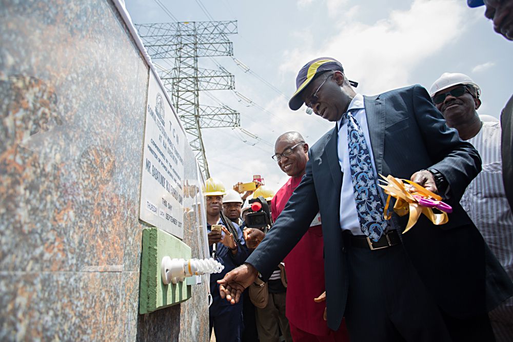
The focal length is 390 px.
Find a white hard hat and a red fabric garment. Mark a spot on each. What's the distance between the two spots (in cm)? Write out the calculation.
White hard hat: pixel (451, 82), depth ≈ 199.2 cm
Red fabric garment: pixel (303, 270), depth ≈ 189.9 cm
Difference across the image ≈ 120.9 cm
Depth difference = 199.2 - 189.9 = 9.3 cm
Total distance = √(difference across the image² + depth difference²) = √(120.9² + 9.3²) = 121.3 cm
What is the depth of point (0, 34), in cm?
54.3
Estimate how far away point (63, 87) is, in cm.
65.2
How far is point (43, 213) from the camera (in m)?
0.606
